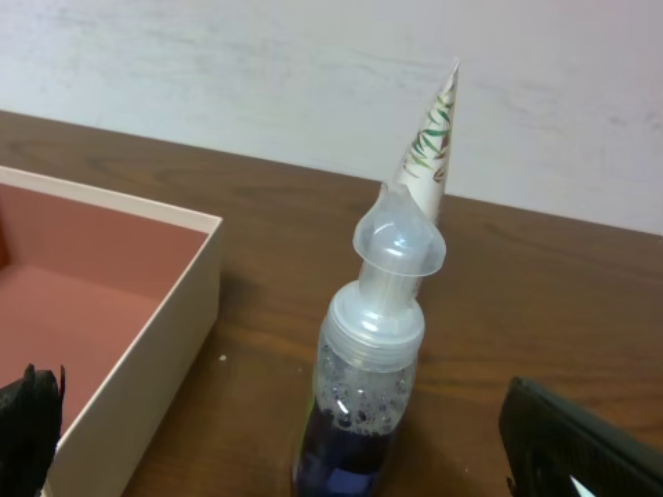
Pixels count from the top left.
(1) Going 10 centimeters along the direction the fingers point: short of the pump bottle near column 373, row 365 still?
Solution: no
(2) I'm trying to aim at the white tube near column 434, row 131 — tell me the sideways and up/down shift. I need it in centimetres. Leave out the unit. Use signs: + is right and up.
Solution: (+9.3, +2.2)
(3) If the end effector travels 30 centimeters straight along where it's pointed, does it stop short of the white tube near column 434, row 131?
Solution: no
(4) Say whether the arm needs to shift left or right to align with the pump bottle near column 373, row 365.
Solution: right
